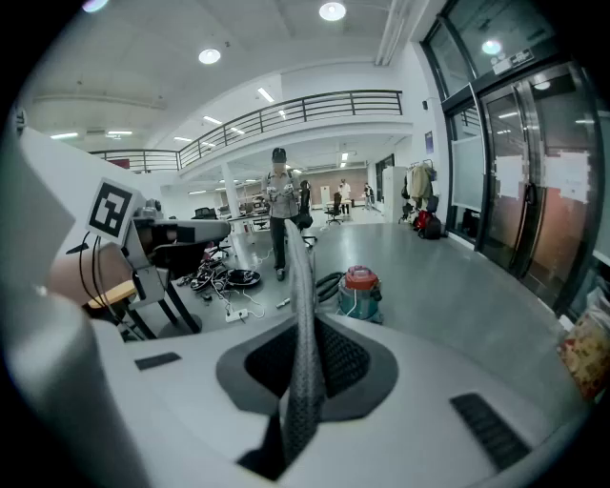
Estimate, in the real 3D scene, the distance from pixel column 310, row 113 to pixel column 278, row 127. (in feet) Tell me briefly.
3.2ft or so.

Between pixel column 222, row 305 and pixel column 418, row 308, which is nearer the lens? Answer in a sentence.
Pixel column 418, row 308 is nearer the lens.

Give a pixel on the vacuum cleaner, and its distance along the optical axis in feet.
column 358, row 292, 3.0ft

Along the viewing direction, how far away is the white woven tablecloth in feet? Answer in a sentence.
I can't see the white woven tablecloth here.

